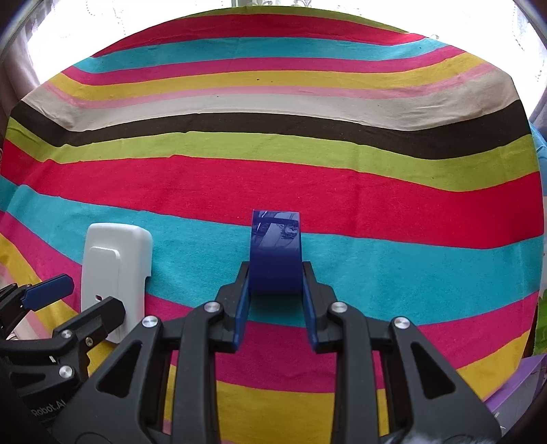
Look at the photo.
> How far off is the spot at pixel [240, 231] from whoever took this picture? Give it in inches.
5.7 inches
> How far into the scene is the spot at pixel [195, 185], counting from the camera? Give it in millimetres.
169 millimetres
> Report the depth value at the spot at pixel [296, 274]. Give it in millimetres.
106 millimetres
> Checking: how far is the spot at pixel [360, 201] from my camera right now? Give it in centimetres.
16.0 centimetres
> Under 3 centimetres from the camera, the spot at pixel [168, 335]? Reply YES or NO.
NO
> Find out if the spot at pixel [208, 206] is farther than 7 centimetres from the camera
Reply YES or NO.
YES
